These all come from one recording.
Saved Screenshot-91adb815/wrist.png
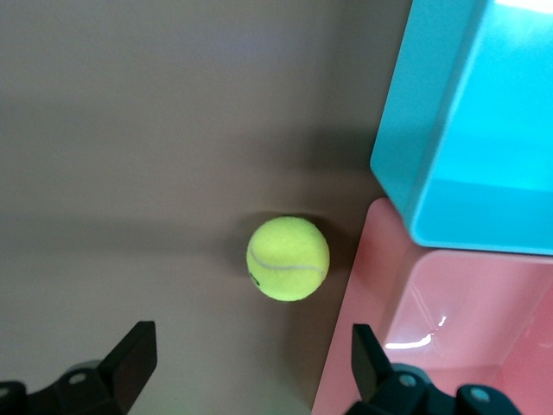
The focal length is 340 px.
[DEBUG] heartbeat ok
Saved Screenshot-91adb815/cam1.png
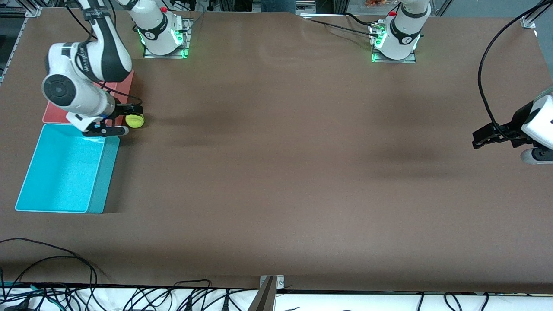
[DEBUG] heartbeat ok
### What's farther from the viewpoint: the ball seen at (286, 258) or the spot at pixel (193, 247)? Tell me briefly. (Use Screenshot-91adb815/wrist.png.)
Probably the spot at pixel (193, 247).

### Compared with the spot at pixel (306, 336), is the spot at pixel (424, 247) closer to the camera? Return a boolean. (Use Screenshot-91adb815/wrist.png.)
true

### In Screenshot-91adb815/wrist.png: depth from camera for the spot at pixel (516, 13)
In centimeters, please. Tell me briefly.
It's 23.8 centimetres away.

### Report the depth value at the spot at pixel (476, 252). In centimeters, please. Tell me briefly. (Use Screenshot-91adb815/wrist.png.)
That's 20.7 centimetres.

